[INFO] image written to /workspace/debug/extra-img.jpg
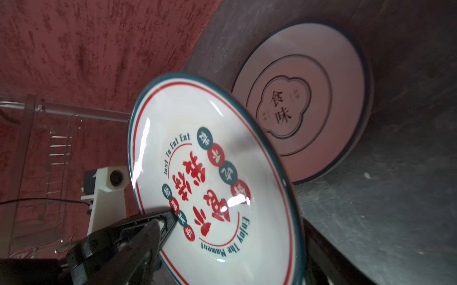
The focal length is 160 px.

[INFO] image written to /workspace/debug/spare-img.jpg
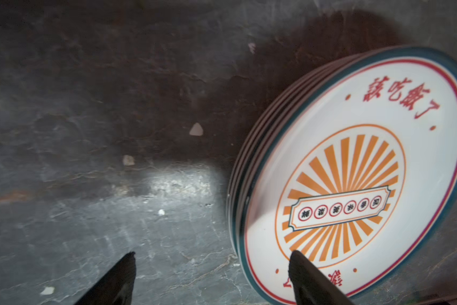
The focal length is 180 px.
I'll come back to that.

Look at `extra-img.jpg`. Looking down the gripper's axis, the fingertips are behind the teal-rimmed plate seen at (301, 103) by fourteen centimetres.
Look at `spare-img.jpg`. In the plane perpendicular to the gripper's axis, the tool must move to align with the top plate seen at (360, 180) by eleven centimetres to the right and two centimetres up.
